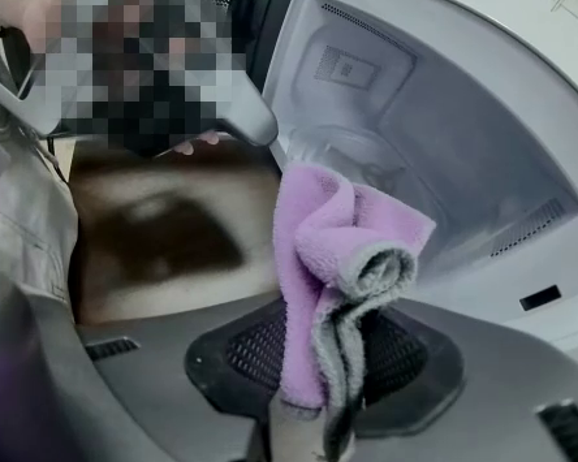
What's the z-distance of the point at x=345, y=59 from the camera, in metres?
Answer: 0.224 m
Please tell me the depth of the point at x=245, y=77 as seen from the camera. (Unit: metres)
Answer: 0.087 m
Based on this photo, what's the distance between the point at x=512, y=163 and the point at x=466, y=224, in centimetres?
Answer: 12.9 cm
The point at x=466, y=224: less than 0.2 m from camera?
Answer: nope
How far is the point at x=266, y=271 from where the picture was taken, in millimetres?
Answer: 221 mm
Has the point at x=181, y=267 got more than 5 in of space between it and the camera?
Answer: yep
